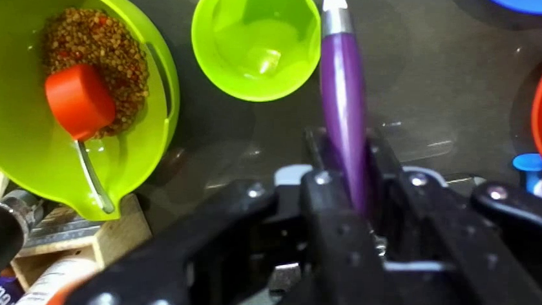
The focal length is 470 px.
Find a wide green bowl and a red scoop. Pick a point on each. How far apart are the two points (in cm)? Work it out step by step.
Wide green bowl: at (22, 141), depth ≈ 43.0 cm
Red scoop: at (80, 100), depth ≈ 39.7 cm
Offset in the image plane ≈ 7.4 cm
Depth offset = 43.0 − 39.7 = 3.3 cm
Straight-line distance = √(offset in the image plane² + depth offset²) = √(7.4² + 3.3²) = 8.1 cm
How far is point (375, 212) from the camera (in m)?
0.144
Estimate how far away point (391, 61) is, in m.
0.404
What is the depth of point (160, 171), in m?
0.480
